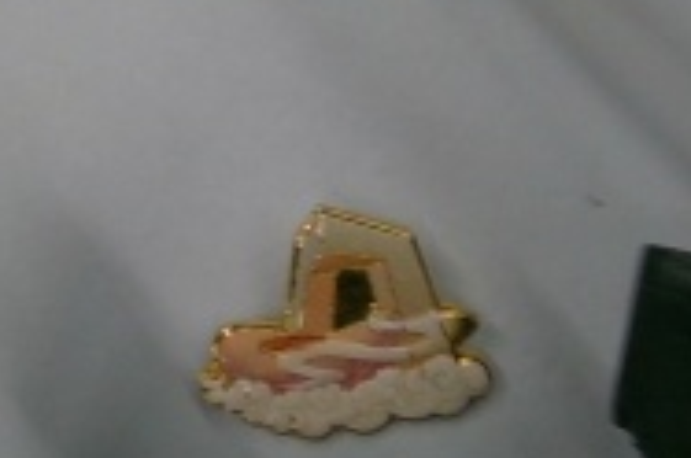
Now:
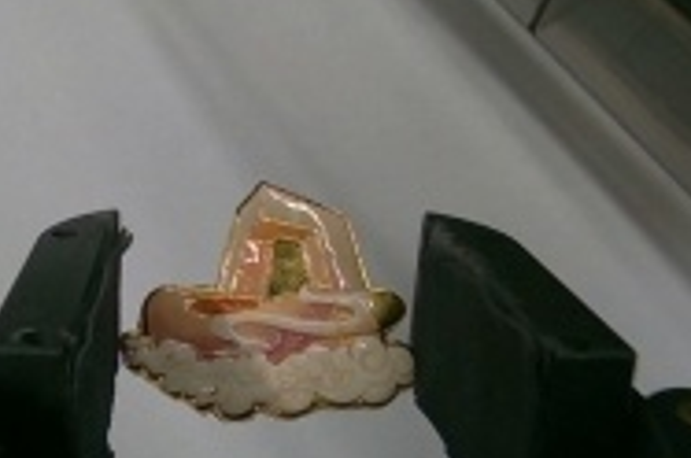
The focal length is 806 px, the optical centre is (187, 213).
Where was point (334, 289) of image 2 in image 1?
moved
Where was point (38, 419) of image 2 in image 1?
on the gripper
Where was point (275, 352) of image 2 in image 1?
moved
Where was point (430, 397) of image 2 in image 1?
on the gripper
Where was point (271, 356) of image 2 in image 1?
moved
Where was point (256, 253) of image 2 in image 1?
moved
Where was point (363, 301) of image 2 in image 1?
moved
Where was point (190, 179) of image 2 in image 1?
out of view
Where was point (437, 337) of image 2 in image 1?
on the gripper
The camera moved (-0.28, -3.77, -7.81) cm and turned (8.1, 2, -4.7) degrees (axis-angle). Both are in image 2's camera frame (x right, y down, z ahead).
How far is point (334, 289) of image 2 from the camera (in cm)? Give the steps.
Match in image 1: it moved, so can't triangulate
Estimated depth ≈ 9.3 cm
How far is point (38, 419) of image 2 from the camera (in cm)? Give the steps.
Match in image 1: it moves with the camera, so can't triangulate
Estimated depth ≈ 7.0 cm
